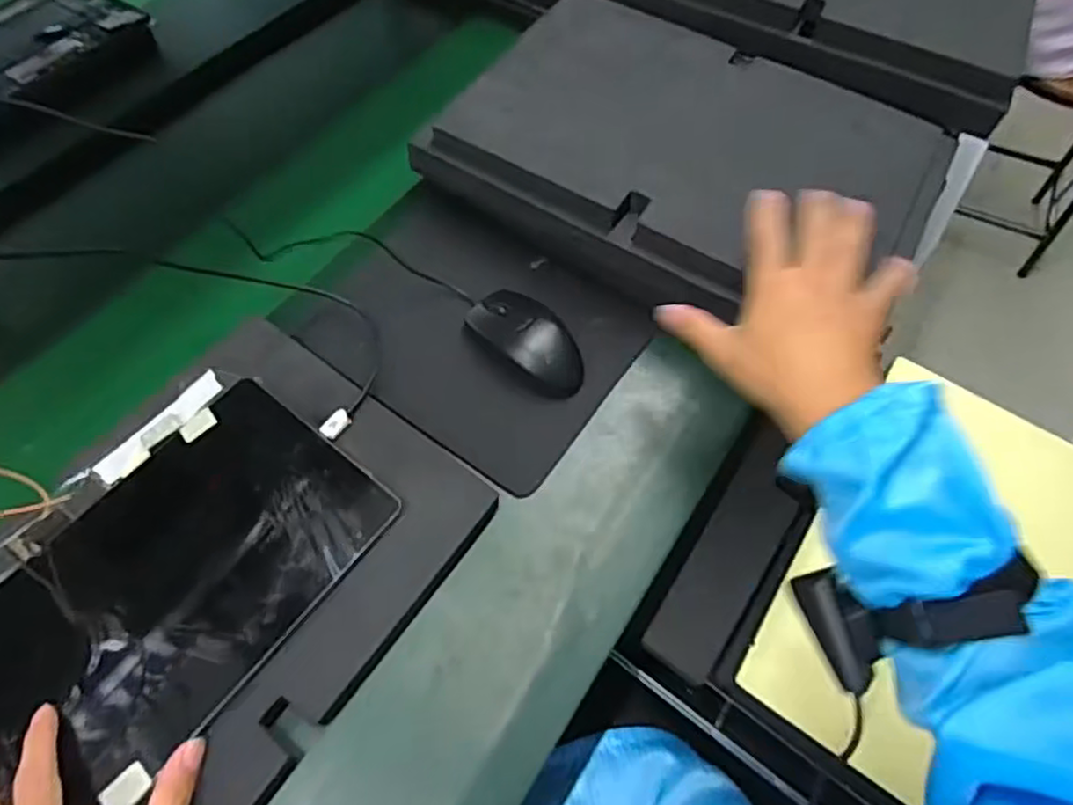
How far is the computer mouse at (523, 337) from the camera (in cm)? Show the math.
Edge pixels: (480, 299), (581, 386)
Real span ≈ 11.5 cm
Apparent span = √((581 − 480)² + (386 − 299)²) = 133 px
Focal length ≈ 690 px
Distance from the camera = focal length × real span / apparent span = 690 × 11.5 / 133 = 59.7 cm
